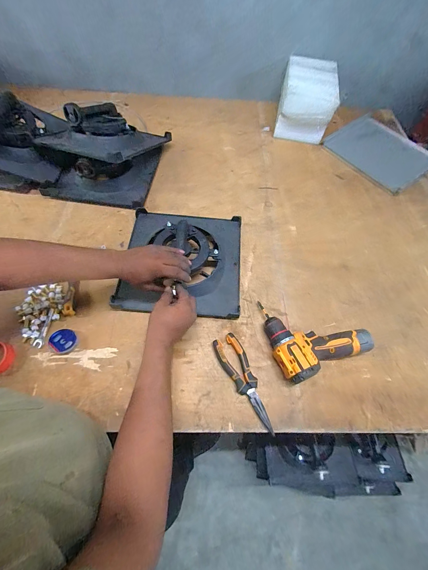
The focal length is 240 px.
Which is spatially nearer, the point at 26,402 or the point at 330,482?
the point at 26,402

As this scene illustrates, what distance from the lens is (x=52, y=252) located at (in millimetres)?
380

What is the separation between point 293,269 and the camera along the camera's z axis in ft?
2.096

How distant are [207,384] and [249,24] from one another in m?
1.218

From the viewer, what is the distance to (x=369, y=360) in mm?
527

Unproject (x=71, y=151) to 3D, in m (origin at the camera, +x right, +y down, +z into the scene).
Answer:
(-0.385, -0.361, 0.635)

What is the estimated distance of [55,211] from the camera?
68.2 centimetres

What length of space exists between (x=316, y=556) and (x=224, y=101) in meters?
1.953

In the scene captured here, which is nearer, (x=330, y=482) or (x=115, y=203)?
(x=115, y=203)

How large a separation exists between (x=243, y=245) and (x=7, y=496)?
60.0 cm

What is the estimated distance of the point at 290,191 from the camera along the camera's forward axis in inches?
30.46

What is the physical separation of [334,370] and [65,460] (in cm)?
50.3

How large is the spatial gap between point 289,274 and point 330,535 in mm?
1187

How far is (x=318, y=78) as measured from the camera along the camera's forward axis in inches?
30.79

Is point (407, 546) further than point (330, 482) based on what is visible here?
Yes

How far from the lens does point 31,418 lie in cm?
26.4

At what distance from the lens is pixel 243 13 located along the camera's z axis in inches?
32.54

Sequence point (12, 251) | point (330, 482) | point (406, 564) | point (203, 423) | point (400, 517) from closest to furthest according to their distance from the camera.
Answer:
1. point (12, 251)
2. point (203, 423)
3. point (330, 482)
4. point (406, 564)
5. point (400, 517)

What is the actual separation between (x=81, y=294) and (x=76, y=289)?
0.016m

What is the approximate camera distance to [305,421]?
18.35 inches

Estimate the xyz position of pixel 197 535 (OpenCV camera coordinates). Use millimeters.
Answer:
(-70, 1054, 988)

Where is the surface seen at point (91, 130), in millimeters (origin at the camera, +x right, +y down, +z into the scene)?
(-339, -426, 648)

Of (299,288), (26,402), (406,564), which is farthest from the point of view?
(406,564)
